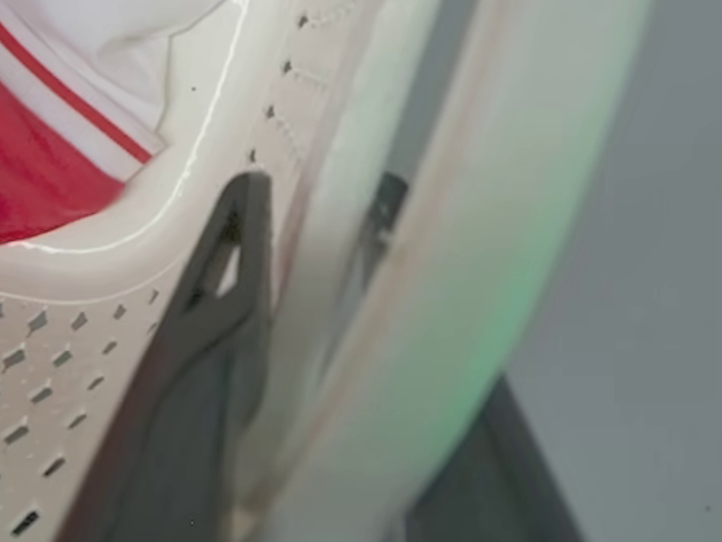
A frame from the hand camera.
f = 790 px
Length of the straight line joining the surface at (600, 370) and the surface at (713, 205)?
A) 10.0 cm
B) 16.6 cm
A

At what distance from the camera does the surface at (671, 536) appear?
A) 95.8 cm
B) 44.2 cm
B

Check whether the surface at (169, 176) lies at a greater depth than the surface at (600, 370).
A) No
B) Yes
A

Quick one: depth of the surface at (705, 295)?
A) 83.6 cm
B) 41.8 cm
B

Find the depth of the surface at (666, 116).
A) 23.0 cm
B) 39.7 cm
B

